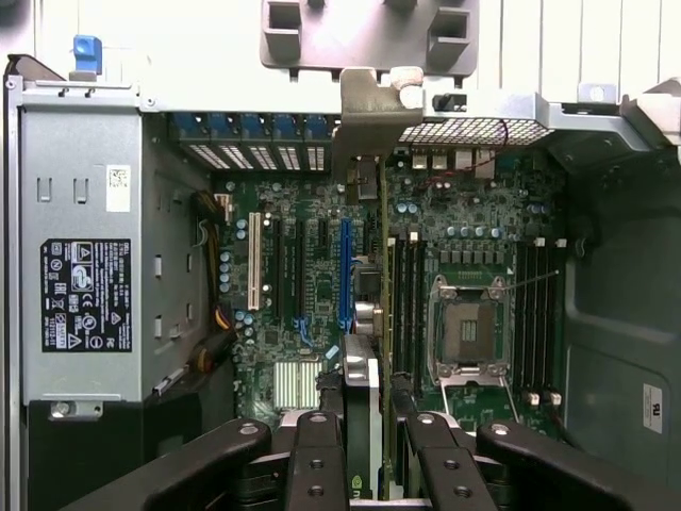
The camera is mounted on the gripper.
Question: How do point (46, 458) and point (482, 186) compare, which is closer to the camera? Tell me briefly.
Answer: That's point (46, 458).

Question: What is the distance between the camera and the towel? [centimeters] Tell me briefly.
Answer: I can't find the towel in this picture.

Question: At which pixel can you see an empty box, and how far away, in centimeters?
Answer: There isn't an empty box in this view.

Question: How far off is the motherboard seen at (320, 267) from whoever took this picture? [centimeters] Tell me briefly.
Answer: Close to 38.2 centimetres.

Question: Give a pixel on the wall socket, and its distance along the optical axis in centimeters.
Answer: No wall socket in view, so I can't say.

Question: empty processor socket visible?
Answer: Yes.

Question: dist point (442, 355) to point (462, 200)? [centimeters] Tell me briefly.
Answer: That's roughly 14.4 centimetres.

